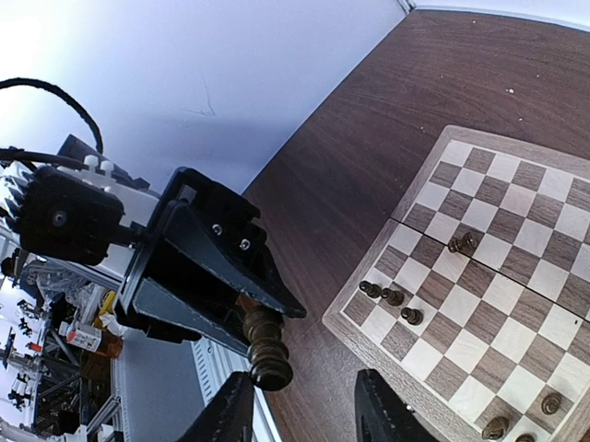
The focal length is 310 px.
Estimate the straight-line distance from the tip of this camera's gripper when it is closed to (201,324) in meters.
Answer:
0.06

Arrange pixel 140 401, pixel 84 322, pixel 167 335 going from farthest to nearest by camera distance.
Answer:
pixel 84 322 > pixel 140 401 > pixel 167 335

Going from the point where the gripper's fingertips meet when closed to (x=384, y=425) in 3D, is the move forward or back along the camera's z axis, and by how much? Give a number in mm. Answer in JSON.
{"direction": "back", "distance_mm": 30}

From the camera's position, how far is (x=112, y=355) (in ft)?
2.50

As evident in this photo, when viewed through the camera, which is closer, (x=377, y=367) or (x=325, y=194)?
(x=377, y=367)

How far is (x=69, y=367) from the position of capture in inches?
97.86

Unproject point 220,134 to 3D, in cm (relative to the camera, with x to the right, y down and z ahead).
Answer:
(-16.8, -17.8, 63.9)

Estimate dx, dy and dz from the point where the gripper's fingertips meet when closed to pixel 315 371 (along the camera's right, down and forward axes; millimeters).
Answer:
(18, 129, 253)

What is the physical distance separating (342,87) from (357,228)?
0.35m

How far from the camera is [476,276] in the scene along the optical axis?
0.25 m

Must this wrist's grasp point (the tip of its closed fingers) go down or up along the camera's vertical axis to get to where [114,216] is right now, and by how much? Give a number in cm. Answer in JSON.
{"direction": "up", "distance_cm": 5.5}

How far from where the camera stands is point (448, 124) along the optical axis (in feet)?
1.25

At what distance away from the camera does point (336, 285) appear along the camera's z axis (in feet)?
1.28

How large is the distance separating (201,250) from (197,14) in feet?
1.84

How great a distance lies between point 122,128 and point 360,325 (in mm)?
565

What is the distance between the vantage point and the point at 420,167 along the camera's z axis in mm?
384

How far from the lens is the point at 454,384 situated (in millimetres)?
219

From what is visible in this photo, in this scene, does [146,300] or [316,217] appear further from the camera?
[316,217]

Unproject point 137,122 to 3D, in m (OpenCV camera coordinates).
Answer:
(-0.326, -0.193, 0.554)

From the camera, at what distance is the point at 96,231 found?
0.400 ft

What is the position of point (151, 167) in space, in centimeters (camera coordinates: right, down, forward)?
(-31.4, -10.9, 61.0)

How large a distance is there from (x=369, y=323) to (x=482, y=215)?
0.523ft

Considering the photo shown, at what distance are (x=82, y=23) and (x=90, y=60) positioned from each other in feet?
0.26

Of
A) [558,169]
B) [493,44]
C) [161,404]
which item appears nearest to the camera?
[558,169]

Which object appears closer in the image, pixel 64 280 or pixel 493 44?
pixel 493 44

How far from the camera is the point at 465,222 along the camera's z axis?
283 millimetres

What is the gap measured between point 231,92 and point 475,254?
54.3 cm
